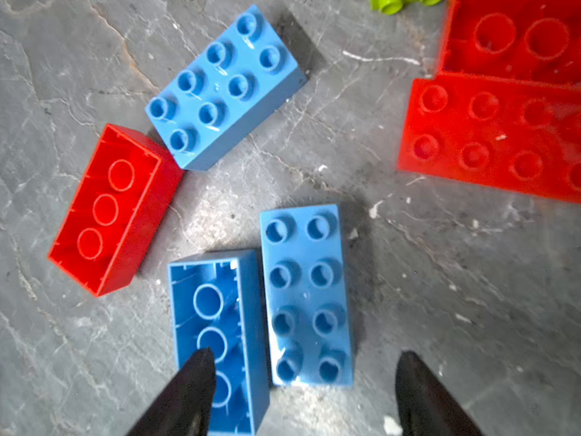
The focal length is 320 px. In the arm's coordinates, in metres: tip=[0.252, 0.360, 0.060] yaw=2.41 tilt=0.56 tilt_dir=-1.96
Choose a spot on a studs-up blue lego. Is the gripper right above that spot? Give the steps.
Studs-up blue lego: at (303, 273)
Going straight down, the gripper lands at: (317, 331)
Offset right in the picture ≈ -0.006 m
Offset up in the picture ≈ 0.019 m
Picture right, in the arm's axes = (cos(yaw), sin(yaw)) = (cos(2.41), sin(2.41)) = (-0.744, 0.668)
Picture up, in the arm's axes = (-sin(yaw), cos(yaw)) = (-0.668, -0.744)
Move = offset right · picture right + offset up · picture up = -0.006 · (-0.744, 0.668) + 0.019 · (-0.668, -0.744) = (-0.008, -0.018) m
New position = tip + move = (0.252, 0.360) + (-0.008, -0.018) = (0.244, 0.342) m
Length of the move = √((-0.008)² + (-0.018)²) = 0.01970 m
Lined up (within 0.02 m)? 0.01970 < 0.02, so yes
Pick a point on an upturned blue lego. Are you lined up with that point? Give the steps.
Upturned blue lego: at (225, 292)
Going straight down, the gripper lands at: (317, 331)
Offset right in the picture ≈ -0.038 m
Offset up in the picture ≈ 0.010 m
Picture right, in the arm's axes = (cos(yaw), sin(yaw)) = (cos(2.41), sin(2.41)) = (-0.744, 0.668)
Picture up, in the arm's axes = (-sin(yaw), cos(yaw)) = (-0.668, -0.744)
Move = offset right · picture right + offset up · picture up = -0.038 · (-0.744, 0.668) + 0.010 · (-0.668, -0.744) = (0.022, -0.033) m
New position = tip + move = (0.252, 0.360) + (0.022, -0.033) = (0.274, 0.327) m
Length of the move = √(0.022² + (-0.033)²) = 0.040 m
Lined up (within 0.02 m)? 0.040 ≥ 0.02, so no
